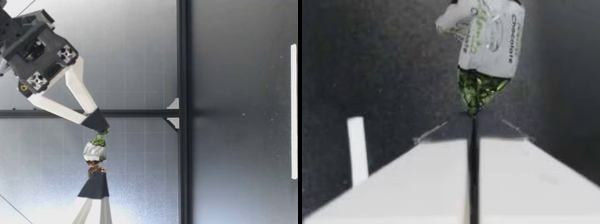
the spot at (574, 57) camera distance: 0.373m.
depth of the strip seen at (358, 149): 0.328m.
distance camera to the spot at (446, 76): 0.350m.
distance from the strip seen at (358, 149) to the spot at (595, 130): 0.147m.
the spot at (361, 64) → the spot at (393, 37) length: 0.026m.
